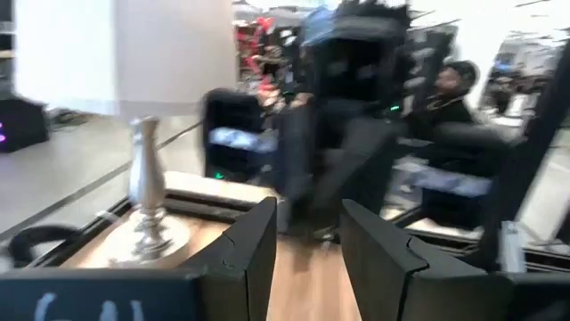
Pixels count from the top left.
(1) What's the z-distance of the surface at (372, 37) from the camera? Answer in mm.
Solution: 170 mm
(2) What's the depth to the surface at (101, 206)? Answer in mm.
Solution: 2017 mm
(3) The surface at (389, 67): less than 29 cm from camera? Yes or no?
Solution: Yes
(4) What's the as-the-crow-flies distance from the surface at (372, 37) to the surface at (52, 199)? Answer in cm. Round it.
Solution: 256 cm
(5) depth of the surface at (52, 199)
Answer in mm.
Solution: 2031 mm
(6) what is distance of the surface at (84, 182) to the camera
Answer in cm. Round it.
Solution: 229 cm
